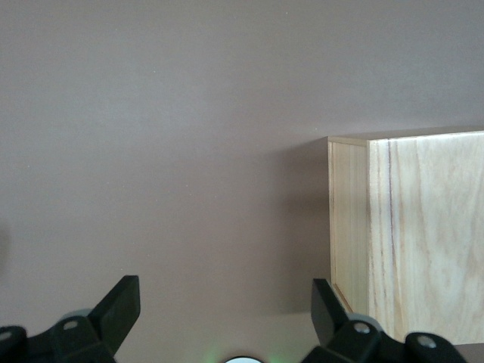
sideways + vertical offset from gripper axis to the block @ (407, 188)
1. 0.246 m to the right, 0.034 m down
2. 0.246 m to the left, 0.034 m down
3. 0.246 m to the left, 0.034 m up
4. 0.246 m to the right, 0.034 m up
4. 0.246 m to the right, 0.034 m up

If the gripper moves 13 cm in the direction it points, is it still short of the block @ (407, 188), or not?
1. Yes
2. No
1. Yes

